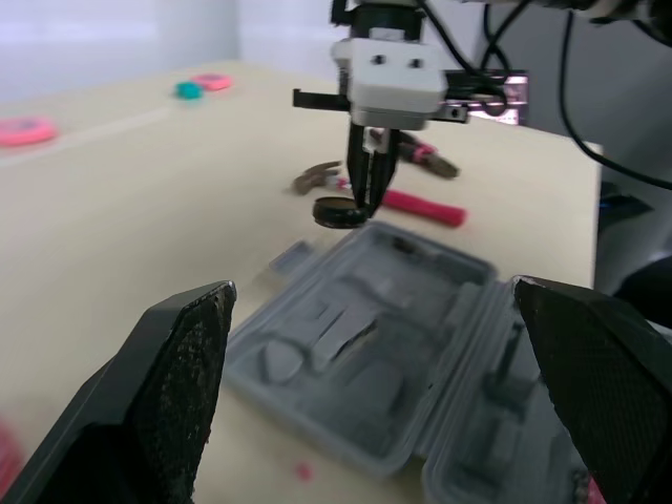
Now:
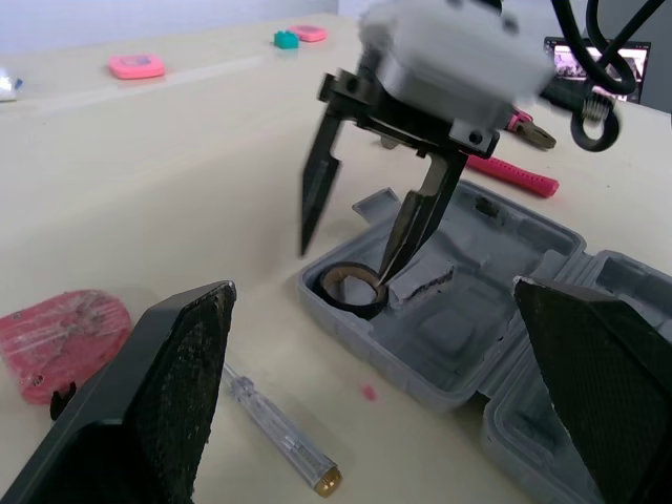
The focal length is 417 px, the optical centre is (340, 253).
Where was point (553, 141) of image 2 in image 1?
[458, 169]
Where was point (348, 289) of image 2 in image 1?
[270, 357]
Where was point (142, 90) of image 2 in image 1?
[29, 157]
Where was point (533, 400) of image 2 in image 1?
[469, 448]
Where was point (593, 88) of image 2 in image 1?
moved
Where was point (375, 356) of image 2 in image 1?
[305, 430]
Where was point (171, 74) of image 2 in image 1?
[64, 135]
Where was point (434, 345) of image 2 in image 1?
[365, 406]
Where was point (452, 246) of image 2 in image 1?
[373, 292]
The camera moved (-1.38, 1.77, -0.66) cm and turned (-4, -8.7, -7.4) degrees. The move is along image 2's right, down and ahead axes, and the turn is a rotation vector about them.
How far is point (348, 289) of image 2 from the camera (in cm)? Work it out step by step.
Match in image 1: (270, 357)
Lens distortion: small
Corrected for the turn = (270, 357) rotated by (4, 8.7, 7.4) degrees = (324, 320)
Shift in y = 320 - 289 = 31 px
Pixels from centre = 320 - 253 = 67 px
Depth = (focal length · move down - pixels from centre · move ahead) / shift = (417 · 1.77 - 67 · (-0.66)) / 31 = (738.09 - (-44.22)) / 31 = 782.31 / 31 = 25.2 cm
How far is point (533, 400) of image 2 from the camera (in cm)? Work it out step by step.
Match in image 1: (469, 448)
Lens distortion: small
Corrected for the turn = (469, 448) rotated by (4, 8.7, 7.4) degrees = (511, 443)
Shift in y = 443 - 400 = 43 px
Pixels from centre = 443 - 253 = 190 px
Depth = (focal length · move down - pixels from centre · move ahead) / shift = (417 · 1.77 - 190 · (-0.66)) / 43 = (738.09 - (-125.4)) / 43 = 863.49 / 43 = 20.1 cm
